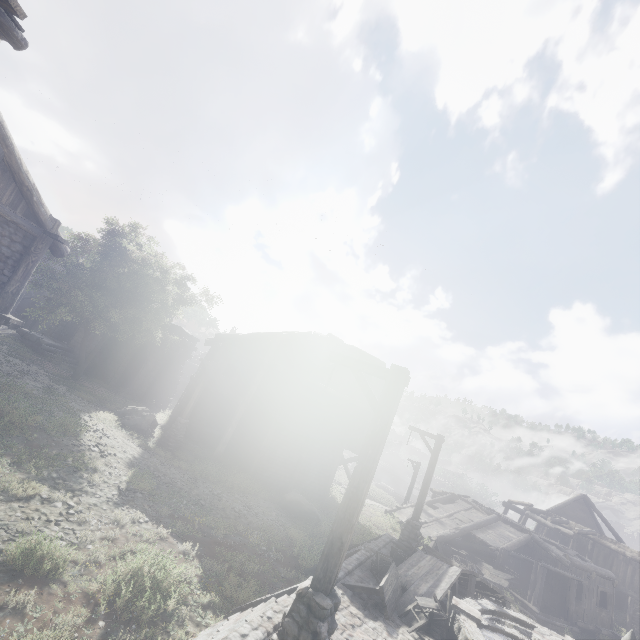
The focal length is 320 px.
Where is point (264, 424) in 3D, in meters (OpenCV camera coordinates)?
(-3.60, 6.77, 20.73)

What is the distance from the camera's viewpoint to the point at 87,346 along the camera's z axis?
26.8 meters

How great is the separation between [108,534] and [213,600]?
3247 millimetres

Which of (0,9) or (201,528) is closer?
(0,9)

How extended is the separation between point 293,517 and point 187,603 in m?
9.12

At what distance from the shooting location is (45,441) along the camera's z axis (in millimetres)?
11227

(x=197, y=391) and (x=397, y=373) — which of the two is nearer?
(x=397, y=373)

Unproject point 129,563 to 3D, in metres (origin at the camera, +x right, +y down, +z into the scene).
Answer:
(-4.51, 5.77, 7.58)

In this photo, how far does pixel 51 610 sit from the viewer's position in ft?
18.9

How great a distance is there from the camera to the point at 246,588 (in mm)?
8656

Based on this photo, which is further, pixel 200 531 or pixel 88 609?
pixel 200 531

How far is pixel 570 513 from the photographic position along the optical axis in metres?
33.3

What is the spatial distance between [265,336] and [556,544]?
78.8 ft

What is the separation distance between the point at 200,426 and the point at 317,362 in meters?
10.2

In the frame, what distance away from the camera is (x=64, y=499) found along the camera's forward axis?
907 cm

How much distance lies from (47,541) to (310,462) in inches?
589

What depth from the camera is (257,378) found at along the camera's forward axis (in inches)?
773

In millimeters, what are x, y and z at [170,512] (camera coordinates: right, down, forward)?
(-5121, 6594, 10961)

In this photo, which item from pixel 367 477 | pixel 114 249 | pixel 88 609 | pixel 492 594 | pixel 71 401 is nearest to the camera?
pixel 367 477

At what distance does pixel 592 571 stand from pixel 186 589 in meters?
24.7

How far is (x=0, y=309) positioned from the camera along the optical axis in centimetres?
987

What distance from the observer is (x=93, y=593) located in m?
6.45

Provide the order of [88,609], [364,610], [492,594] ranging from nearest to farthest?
1. [88,609]
2. [364,610]
3. [492,594]
